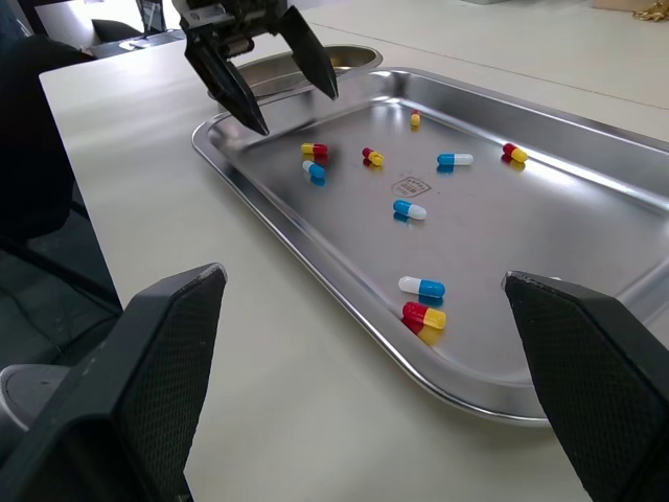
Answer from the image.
Seen from the camera, which is farther off, the spot at (587, 181) or the spot at (404, 478)? Reply in plain English.
Answer:
Checking the spot at (587, 181) against the spot at (404, 478), the farther from the camera turns out to be the spot at (587, 181).
If I drew a straight line from the spot at (124, 61) to the spot at (595, 329), how long would it be? Reply in plain English.
Answer:
The 3D distance between the spot at (124, 61) and the spot at (595, 329) comes to 66.8 centimeters.
what is distance between the spot at (299, 55) and the spot at (587, 181)
Reply in plain English.
Answer:
The Euclidean distance from the spot at (299, 55) to the spot at (587, 181) measures 22.5 centimeters.
Could you estimate how far the spot at (299, 55) is from the camera? Reply in plain English.
Answer:
The range from the camera to the spot at (299, 55) is 31.7 centimeters.
how far is it the spot at (70, 151) to the spot at (296, 349)
Reply in plain English.
Answer:
The estimated distance from the spot at (296, 349) to the spot at (70, 151) is 30.9 centimeters.
Pick the farther one: the spot at (595, 329) or the spot at (296, 349). Reply in plain English.
Answer:
Out of the spot at (595, 329) and the spot at (296, 349), the one further from the camera is the spot at (296, 349).
What's the distance from my viewpoint to the spot at (124, 61)? Reply in plain English.
Answer:
In this image, the depth of the spot at (124, 61) is roughly 57.1 centimeters.
Let me know the depth of the spot at (70, 151). Reply in plain English.
Answer:
The estimated depth of the spot at (70, 151) from the camera is 35.4 centimeters.
